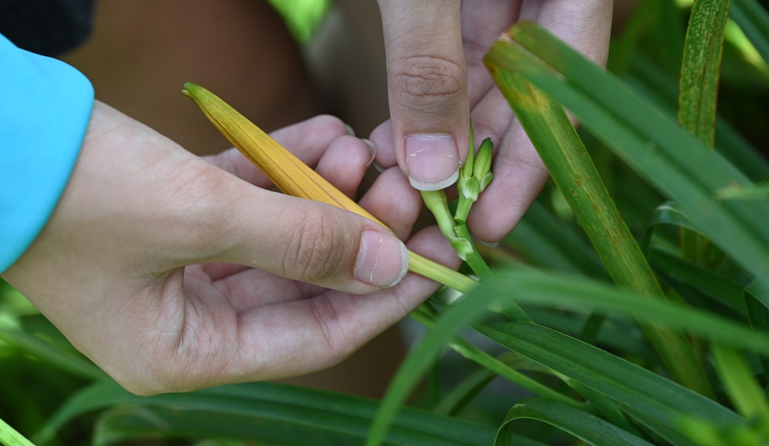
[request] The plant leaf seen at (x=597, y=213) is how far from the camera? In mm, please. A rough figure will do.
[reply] 280
